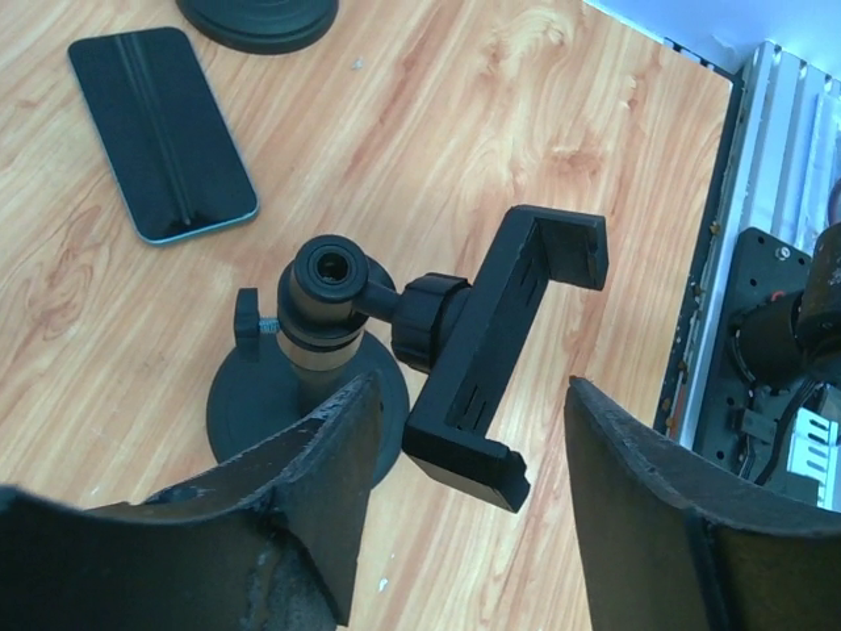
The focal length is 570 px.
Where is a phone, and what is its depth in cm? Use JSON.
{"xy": [175, 161], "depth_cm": 34.4}
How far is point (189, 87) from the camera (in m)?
0.361
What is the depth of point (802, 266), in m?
0.462
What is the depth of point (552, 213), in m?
0.144
